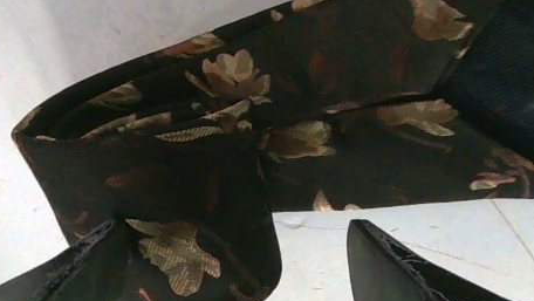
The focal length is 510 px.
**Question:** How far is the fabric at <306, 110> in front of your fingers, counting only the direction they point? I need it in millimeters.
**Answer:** 40

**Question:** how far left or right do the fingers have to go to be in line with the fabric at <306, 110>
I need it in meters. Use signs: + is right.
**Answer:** 0.023

